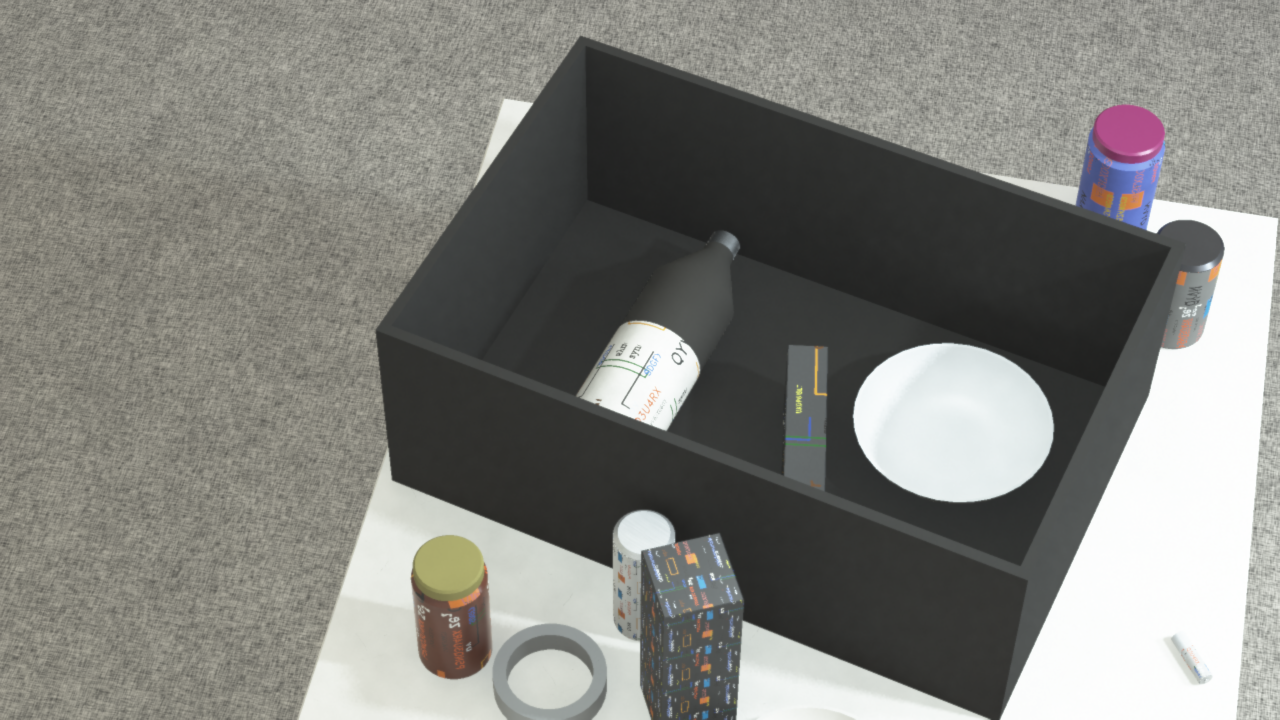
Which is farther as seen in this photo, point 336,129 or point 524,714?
point 336,129

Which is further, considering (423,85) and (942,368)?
(423,85)

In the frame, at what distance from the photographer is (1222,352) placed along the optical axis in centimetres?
265.0

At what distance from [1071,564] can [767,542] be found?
32.0cm

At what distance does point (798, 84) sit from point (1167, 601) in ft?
4.84

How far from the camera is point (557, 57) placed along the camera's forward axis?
3.83 meters

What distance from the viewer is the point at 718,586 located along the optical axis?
2.23 m

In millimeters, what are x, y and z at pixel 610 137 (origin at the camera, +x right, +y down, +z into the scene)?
(-29, -216, 2677)

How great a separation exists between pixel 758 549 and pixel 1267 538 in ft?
3.83

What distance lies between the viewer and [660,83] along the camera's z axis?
8.486 ft

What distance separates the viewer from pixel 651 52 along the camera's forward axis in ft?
12.57

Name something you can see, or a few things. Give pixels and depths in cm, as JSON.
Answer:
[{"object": "battery", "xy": [1192, 657], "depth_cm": 241.7}, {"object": "box", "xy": [690, 631], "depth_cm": 223.5}]

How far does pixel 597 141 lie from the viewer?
8.827 feet

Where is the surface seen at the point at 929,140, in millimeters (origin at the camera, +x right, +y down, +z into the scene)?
(392, -298, 3731)

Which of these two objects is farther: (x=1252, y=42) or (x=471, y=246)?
(x=1252, y=42)

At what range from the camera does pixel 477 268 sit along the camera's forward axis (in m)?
2.53

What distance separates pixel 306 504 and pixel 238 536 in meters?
0.09

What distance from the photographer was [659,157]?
2.67m
